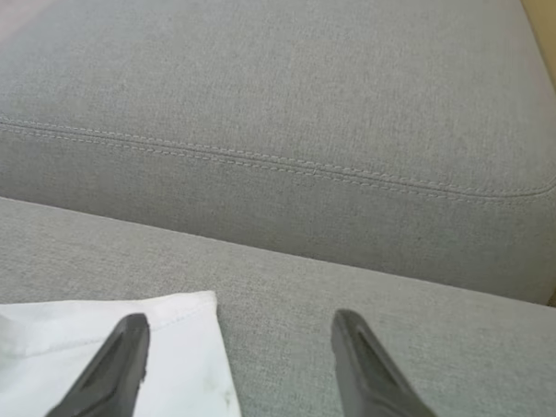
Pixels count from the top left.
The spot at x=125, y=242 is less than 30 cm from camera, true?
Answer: yes
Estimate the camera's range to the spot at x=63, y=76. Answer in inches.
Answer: 15.3 in
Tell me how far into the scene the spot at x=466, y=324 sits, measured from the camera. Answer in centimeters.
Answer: 20.6 cm
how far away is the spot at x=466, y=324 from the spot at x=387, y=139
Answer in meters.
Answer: 0.176 m
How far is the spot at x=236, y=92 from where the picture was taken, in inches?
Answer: 14.7 in
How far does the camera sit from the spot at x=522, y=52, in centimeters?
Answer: 47.2 cm
